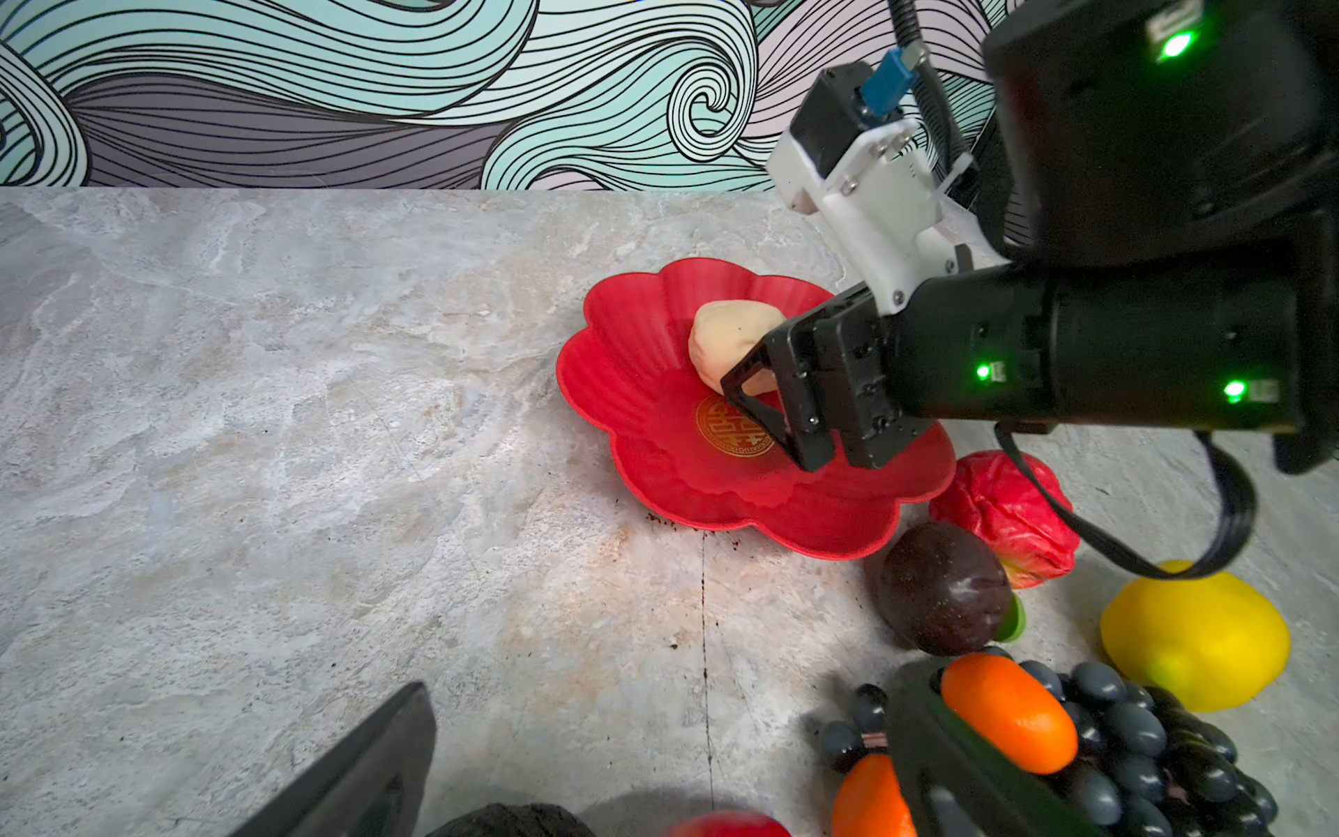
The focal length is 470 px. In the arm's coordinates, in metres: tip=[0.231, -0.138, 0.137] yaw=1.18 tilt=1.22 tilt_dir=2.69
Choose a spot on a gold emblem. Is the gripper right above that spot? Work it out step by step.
Gold emblem: pixel (727, 428)
Where the gripper would land: (605, 804)
Error right in the image ~ 0.074 m
Error up in the image ~ 0.203 m
Image right, in the arm's axes = (cos(yaw), sin(yaw)) = (cos(1.18), sin(1.18)) = (0.381, 0.925)
Image up, in the arm's axes = (-sin(yaw), cos(yaw)) = (-0.925, 0.381)
Move = error right * image right + error up * image up = 0.074 * (0.381, 0.925) + 0.203 * (-0.925, 0.381) = (-0.160, 0.146) m
New position = tip + move = (0.231, -0.138) + (-0.160, 0.146) = (0.071, 0.008) m
Distance to move = sqrt((-0.160)**2 + 0.146**2) = 0.217 m
Lined up (within 0.02 m)? 0.217 >= 0.02, so no
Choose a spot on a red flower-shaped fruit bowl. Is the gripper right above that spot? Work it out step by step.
Red flower-shaped fruit bowl: pixel (699, 463)
Where the gripper would land: (605, 804)
Error right in the image ~ 0.052 m
Error up in the image ~ 0.171 m
Image right, in the arm's axes = (cos(yaw), sin(yaw)) = (cos(1.18), sin(1.18)) = (0.381, 0.925)
Image up, in the arm's axes = (-sin(yaw), cos(yaw)) = (-0.925, 0.381)
Move = error right * image right + error up * image up = 0.052 * (0.381, 0.925) + 0.171 * (-0.925, 0.381) = (-0.138, 0.113) m
New position = tip + move = (0.231, -0.138) + (-0.138, 0.113) = (0.093, -0.025) m
Distance to move = sqrt((-0.138)**2 + 0.113**2) = 0.178 m
Lined up (within 0.02 m)? 0.178 >= 0.02, so no
